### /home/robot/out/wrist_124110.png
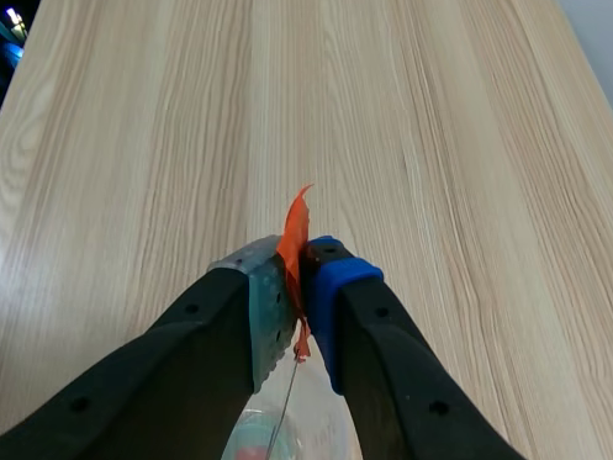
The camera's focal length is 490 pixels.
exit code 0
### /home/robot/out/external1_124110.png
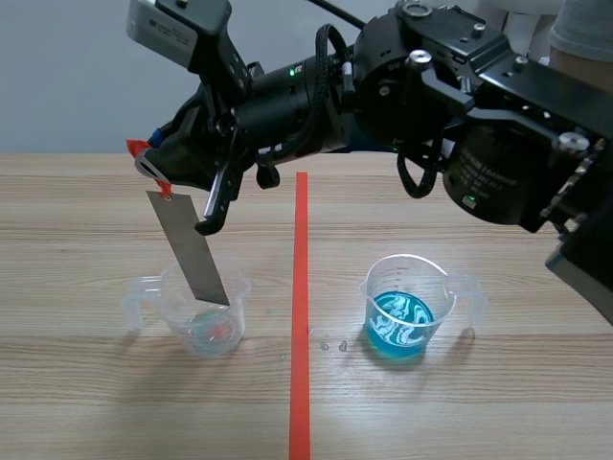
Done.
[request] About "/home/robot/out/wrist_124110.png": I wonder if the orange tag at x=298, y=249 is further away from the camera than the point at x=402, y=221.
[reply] no
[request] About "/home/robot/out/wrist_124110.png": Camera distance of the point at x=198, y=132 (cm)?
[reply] 44.0
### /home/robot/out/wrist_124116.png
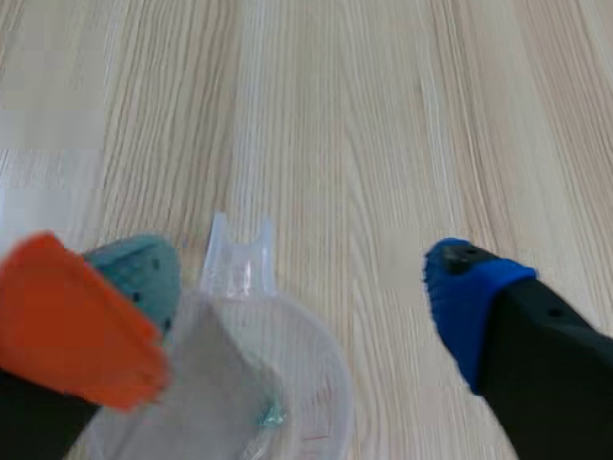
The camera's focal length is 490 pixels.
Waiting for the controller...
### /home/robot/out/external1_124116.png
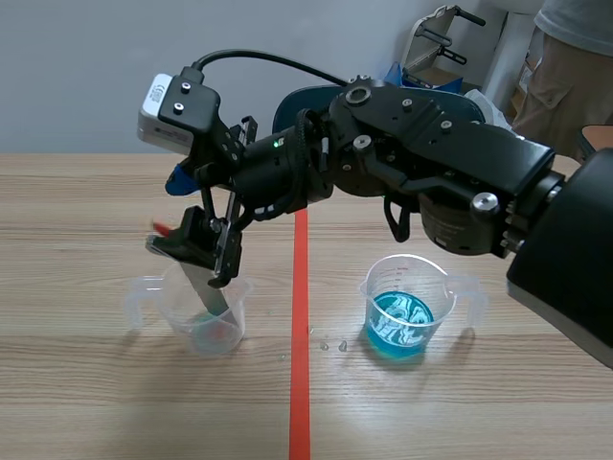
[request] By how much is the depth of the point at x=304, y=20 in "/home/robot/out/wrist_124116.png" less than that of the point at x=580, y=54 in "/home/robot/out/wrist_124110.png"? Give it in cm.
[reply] 17.3
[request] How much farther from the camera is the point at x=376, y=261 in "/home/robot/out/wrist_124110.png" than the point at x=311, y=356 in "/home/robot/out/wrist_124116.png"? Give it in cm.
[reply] 18.5
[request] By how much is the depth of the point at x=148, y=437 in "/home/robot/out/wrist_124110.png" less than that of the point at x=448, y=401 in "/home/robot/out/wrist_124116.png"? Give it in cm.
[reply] 21.0
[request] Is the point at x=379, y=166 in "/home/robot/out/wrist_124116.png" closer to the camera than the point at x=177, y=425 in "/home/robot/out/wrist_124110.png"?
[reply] no
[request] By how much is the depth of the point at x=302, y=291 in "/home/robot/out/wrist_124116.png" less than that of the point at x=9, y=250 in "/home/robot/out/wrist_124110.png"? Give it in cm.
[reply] 6.5
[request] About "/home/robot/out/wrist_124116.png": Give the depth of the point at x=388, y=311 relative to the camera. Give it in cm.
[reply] 30.0
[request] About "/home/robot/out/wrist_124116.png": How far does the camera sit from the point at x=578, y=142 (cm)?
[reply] 38.8
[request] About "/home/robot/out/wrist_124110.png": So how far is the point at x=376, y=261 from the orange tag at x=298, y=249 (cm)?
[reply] 27.4
